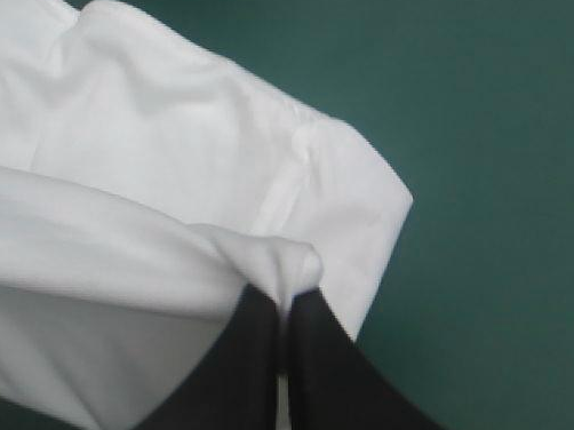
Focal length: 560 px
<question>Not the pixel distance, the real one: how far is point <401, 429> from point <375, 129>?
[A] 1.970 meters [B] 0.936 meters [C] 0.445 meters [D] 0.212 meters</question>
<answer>[D] 0.212 meters</answer>
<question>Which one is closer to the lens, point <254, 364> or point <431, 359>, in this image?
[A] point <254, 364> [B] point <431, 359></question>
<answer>[A] point <254, 364></answer>
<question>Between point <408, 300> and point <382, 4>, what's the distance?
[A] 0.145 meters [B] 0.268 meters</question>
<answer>[A] 0.145 meters</answer>
